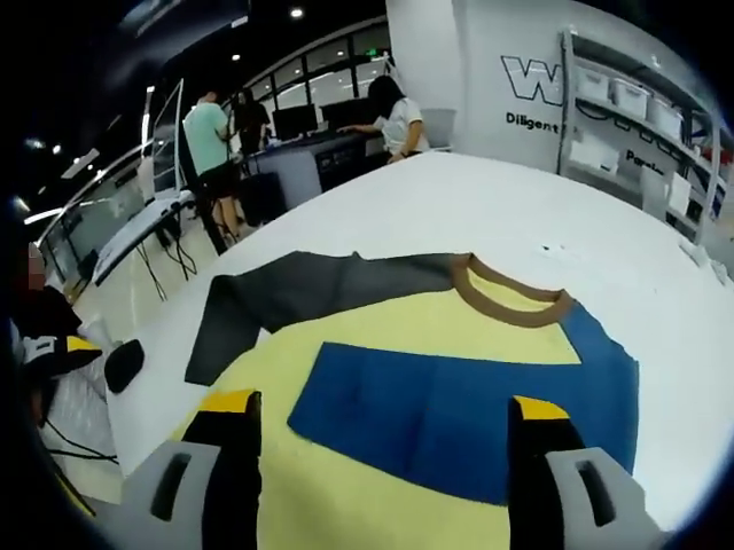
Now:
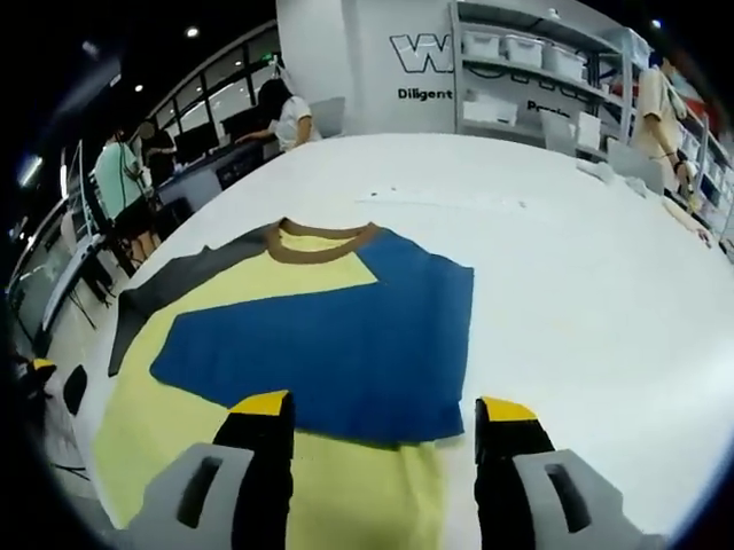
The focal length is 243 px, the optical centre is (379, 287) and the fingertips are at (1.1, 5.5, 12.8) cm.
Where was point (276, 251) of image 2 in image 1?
[470, 295]
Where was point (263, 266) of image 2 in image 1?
[454, 310]
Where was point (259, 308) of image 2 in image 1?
[462, 371]
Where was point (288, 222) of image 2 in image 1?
[476, 261]
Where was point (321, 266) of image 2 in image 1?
[527, 331]
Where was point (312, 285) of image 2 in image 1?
[522, 354]
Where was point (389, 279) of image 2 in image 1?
[589, 361]
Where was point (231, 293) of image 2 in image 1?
[413, 336]
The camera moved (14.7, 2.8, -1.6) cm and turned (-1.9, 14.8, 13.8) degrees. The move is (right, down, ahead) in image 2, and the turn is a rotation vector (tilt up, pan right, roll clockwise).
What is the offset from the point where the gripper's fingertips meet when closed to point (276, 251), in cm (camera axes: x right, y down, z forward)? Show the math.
Match in image 1: (470, 295)
Lens distortion: too large to triangulate
Depth by eye ≈ 26.8 cm
Right of the camera ≈ -12.2 cm
Down from the camera ≈ -4.3 cm
From the fingertips = (right, down, depth) − fingertips = (-12.2, -4.3, 26.8) − (1.1, 5.5, 12.8) = (-13.3, -9.8, 14.0) cm
Between the fingers? no
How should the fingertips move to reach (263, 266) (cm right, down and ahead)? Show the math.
Match in image 1: (454, 310)
Lens distortion: too large to triangulate
Depth by eye ≈ 25.3 cm
Right of the camera ≈ -13.2 cm
Down from the camera ≈ -2.4 cm
From the fingertips = (right, down, depth) − fingertips = (-13.2, -2.4, 25.3) − (1.1, 5.5, 12.8) = (-14.3, -7.9, 12.5) cm
Between the fingers? no
